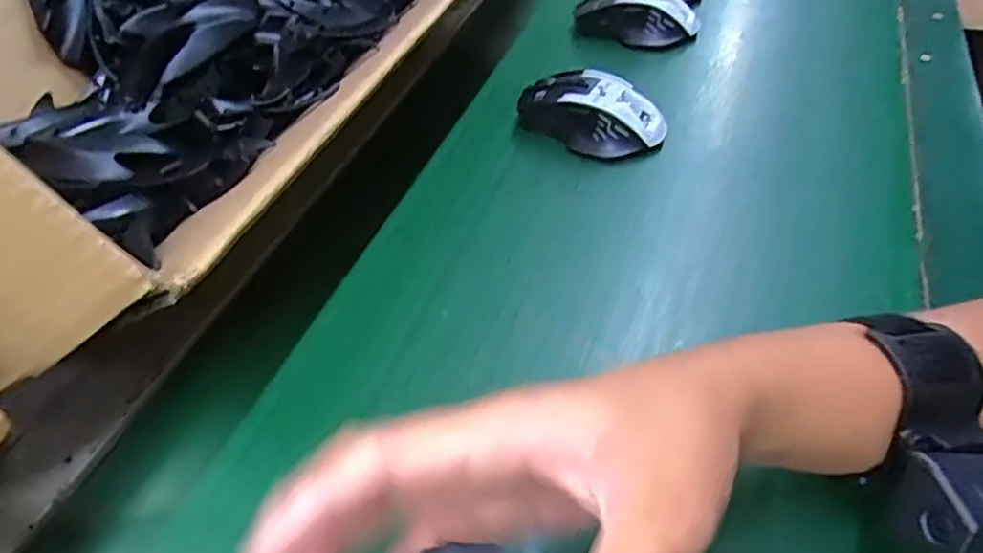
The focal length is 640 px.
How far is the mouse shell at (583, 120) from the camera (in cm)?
49.8
